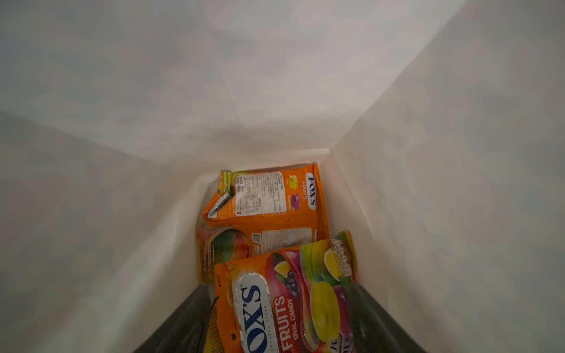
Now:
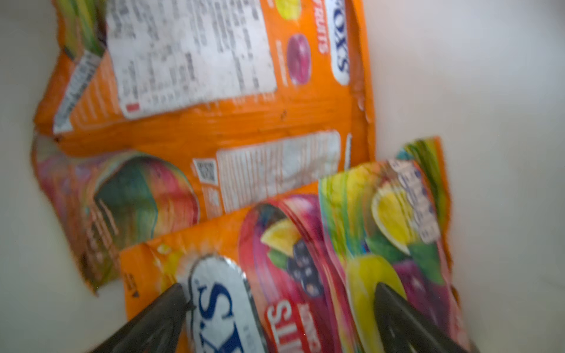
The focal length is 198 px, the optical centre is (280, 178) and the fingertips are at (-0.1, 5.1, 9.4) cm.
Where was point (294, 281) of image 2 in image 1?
[287, 288]
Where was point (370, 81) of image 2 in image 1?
[324, 208]
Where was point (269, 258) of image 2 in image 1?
[276, 277]
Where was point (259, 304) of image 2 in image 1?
[271, 297]
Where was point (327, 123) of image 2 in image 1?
[306, 224]
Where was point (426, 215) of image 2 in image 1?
[346, 264]
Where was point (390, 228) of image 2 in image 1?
[331, 269]
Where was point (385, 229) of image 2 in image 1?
[329, 269]
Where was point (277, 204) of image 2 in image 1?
[281, 253]
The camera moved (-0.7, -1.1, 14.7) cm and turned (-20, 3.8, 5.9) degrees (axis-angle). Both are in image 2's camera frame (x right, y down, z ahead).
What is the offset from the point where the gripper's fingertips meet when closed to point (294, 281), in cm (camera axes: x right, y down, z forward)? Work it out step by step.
Same point in image 1: (287, 288)
Lens distortion: small, but non-square pixels can throw off triangulation
Depth by eye ~ 8.9 cm
Right of the camera ~ 0.6 cm
Down from the camera ~ 4.3 cm
From the fingertips = (right, down, depth) - fingertips = (0.6, 4.3, 8.9) - (-0.1, 5.1, 9.4) = (0.7, -0.8, -0.5) cm
Between the fingers? yes
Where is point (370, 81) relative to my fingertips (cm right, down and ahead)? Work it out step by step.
Same point in image 1: (324, 208)
Lens distortion: small
Without the rotation = (324, 208) rotated by (20, -3.8, -5.9) degrees = (310, 134)
Disparity in x = 310 - 370 = -60 px
Pixels from centre = 310 - 280 = 30 px
Depth = (focal length * move right - pixels from centre * move ahead) / disparity = (198 * (-0.7) - 30 * 14.7) / (-60) = (-138.6 - 441) / (-60) = -579.6 / (-60) = 9.7 cm
Right of the camera ~ 4.4 cm
Down from the camera ~ -4.5 cm
From the fingertips = (right, down, depth) - fingertips = (4.4, -4.5, 9.7) - (-0.1, 5.1, 9.4) = (4.5, -9.6, 0.3) cm
Between the fingers? no
